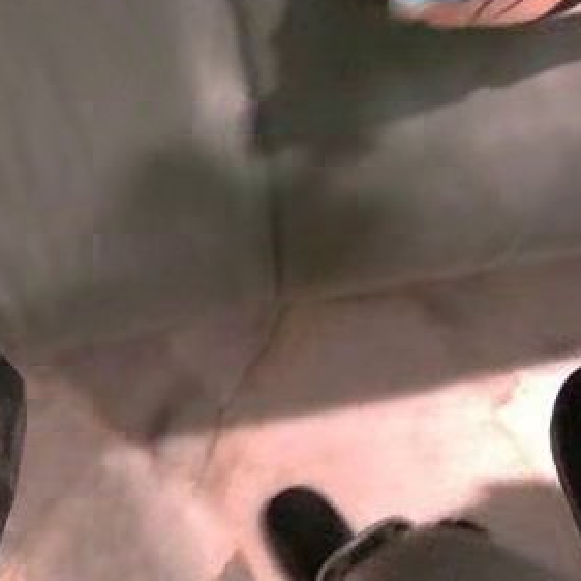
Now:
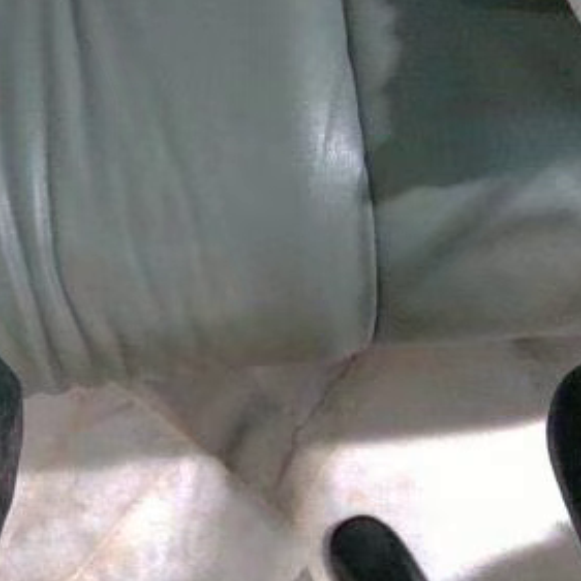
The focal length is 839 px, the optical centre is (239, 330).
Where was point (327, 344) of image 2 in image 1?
[233, 305]
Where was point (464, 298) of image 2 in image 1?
[365, 241]
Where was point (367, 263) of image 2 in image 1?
[266, 209]
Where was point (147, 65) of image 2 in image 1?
[31, 20]
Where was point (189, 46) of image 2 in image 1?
[72, 0]
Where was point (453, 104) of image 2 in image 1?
[340, 44]
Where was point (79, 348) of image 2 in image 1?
out of view
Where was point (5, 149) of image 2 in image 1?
out of view
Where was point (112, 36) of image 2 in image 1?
out of view
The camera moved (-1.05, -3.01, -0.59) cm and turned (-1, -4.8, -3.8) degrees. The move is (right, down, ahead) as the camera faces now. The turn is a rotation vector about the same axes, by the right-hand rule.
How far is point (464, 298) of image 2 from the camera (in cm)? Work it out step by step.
Same point in image 1: (365, 241)
Lens distortion: small
Without the rotation = (365, 241) rotated by (1, 4.8, 3.8) degrees = (444, 236)
Disparity in y = 236 − 298 = -62 px
Pixels from centre = 236 − 330 = -94 px
Depth = (focal length × move down − pixels from centre × move ahead) / disparity = (839 × (-3.01) − (-94) × (-0.59)) / (-62) = (-2525.39 − 55.46) / (-62) = -2580.85 / (-62) = 41.6 cm
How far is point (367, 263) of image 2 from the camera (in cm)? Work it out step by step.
Same point in image 1: (266, 209)
Lens distortion: small
Without the rotation = (266, 209) rotated by (1, 4.8, 3.8) degrees = (345, 198)
Disparity in y = 198 − 263 = -65 px
Pixels from centre = 198 − 330 = -132 px
Depth = (focal length × move down − pixels from centre × move ahead) / disparity = (839 × (-3.01) − (-132) × (-0.59)) / (-65) = (-2525.39 − 77.88) / (-65) = -2603.27 / (-65) = 40.1 cm
